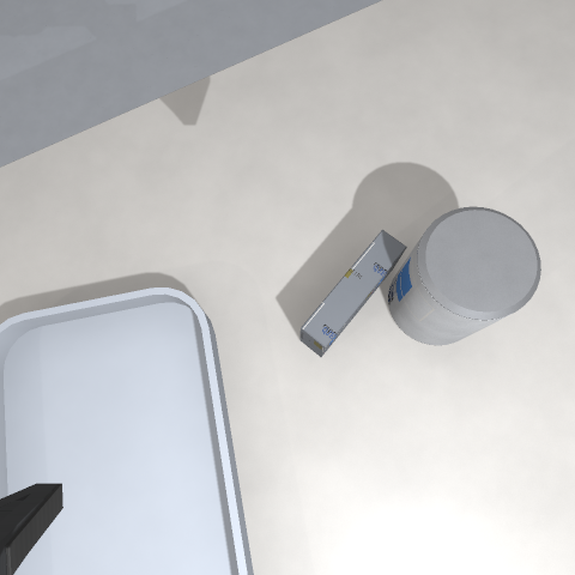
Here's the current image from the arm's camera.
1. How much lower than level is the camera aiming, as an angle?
75°
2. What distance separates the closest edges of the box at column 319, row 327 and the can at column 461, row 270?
0.5 centimeters
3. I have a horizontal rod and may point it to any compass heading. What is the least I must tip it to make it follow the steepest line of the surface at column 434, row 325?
90°
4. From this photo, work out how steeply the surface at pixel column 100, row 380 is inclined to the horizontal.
0°
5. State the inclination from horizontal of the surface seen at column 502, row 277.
0°
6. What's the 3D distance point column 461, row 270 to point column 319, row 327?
10.3 centimeters
